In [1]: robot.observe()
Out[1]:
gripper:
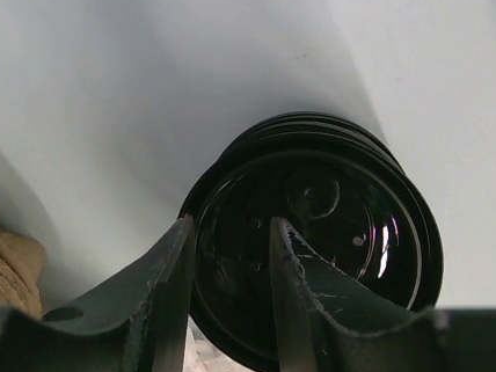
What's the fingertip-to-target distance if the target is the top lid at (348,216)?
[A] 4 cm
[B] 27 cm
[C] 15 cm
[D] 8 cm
A
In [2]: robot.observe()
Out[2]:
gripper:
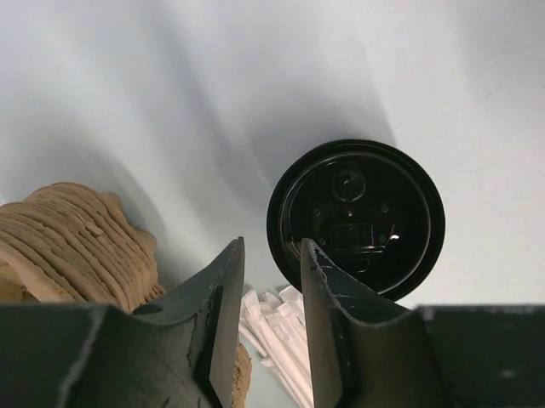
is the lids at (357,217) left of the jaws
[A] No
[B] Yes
A
